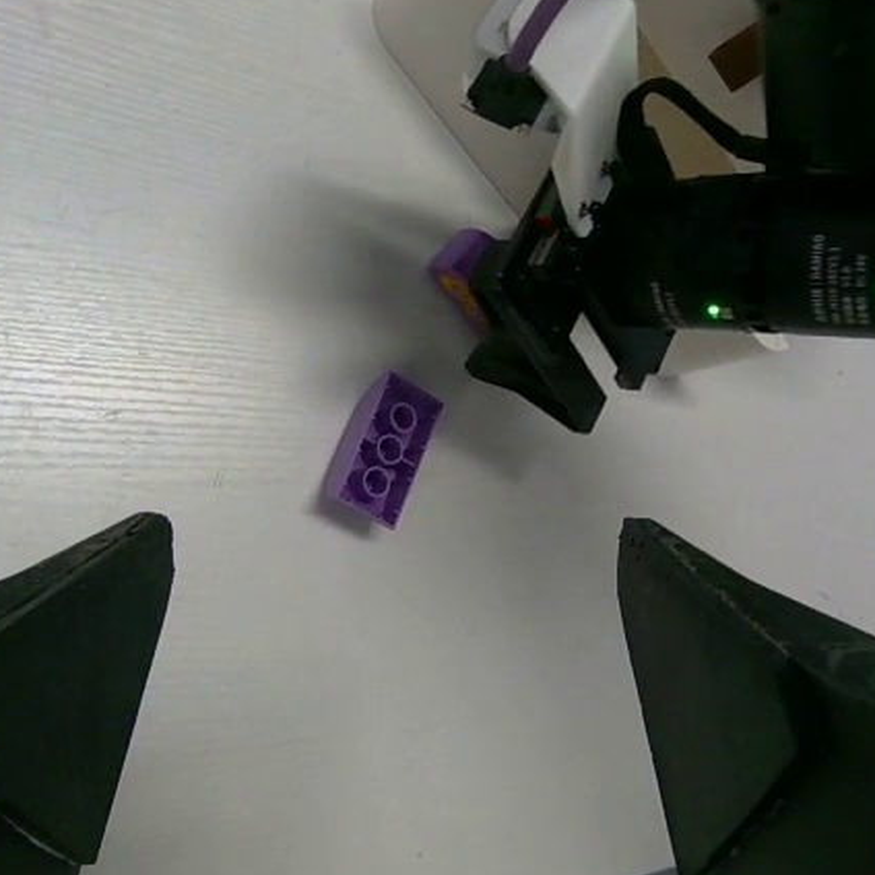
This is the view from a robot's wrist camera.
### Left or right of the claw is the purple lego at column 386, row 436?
left

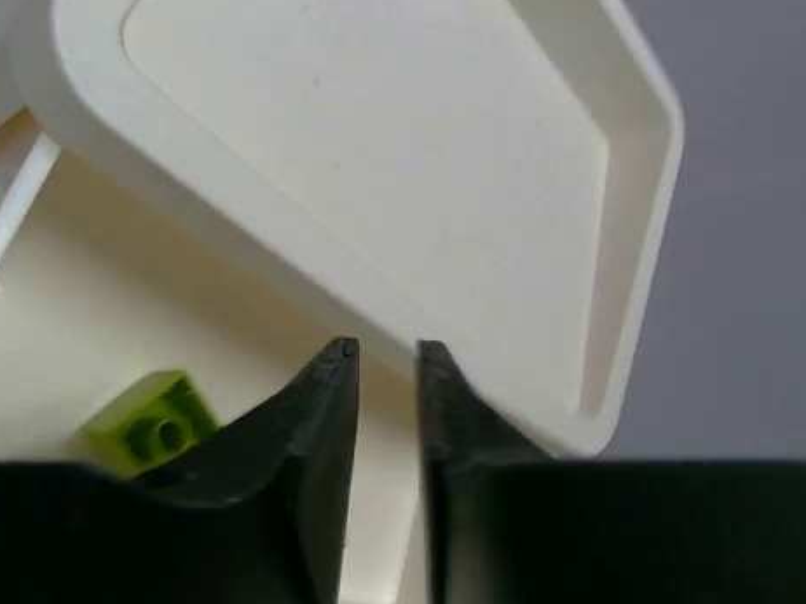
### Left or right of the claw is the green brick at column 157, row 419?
left

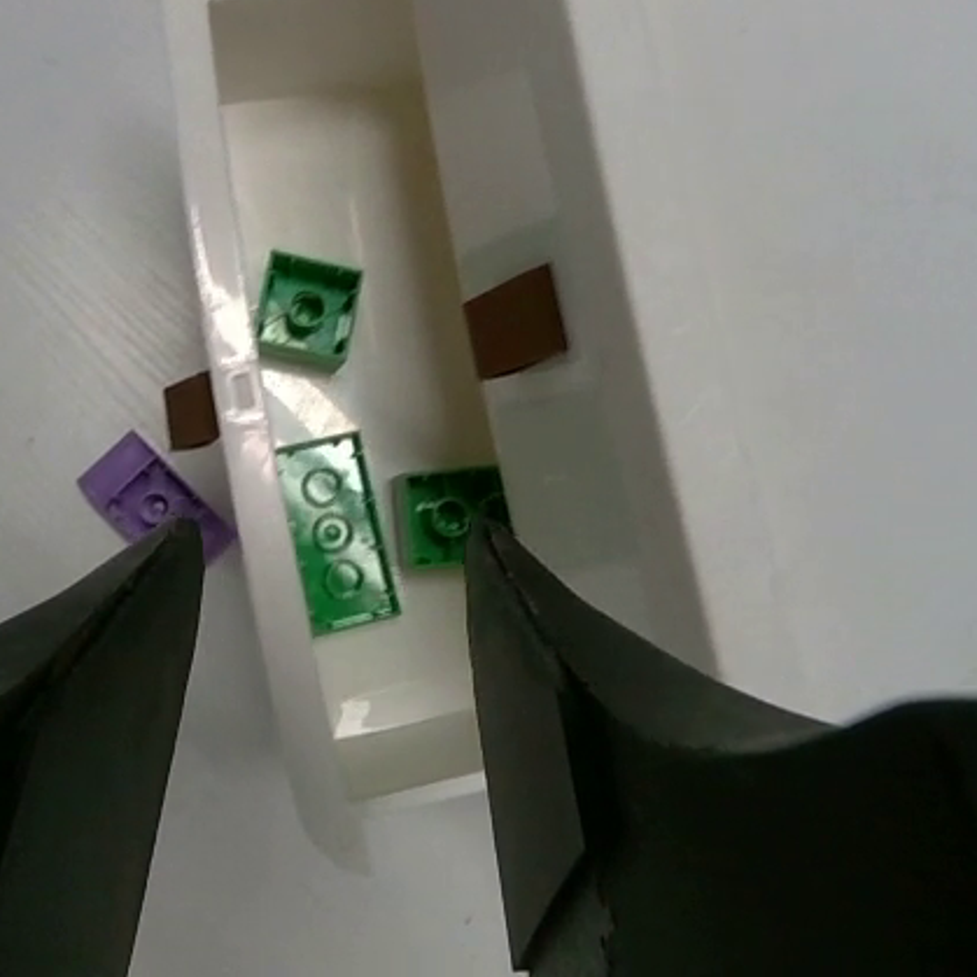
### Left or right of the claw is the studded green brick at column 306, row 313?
left

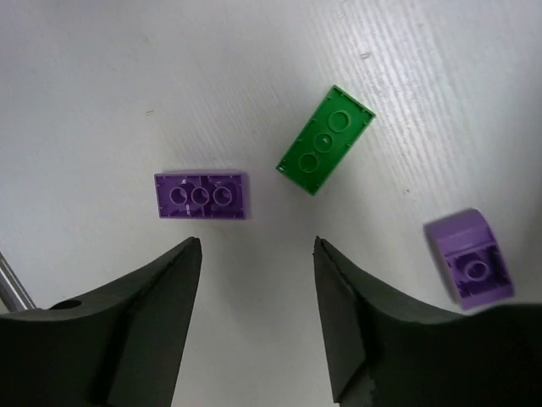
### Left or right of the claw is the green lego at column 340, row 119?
right

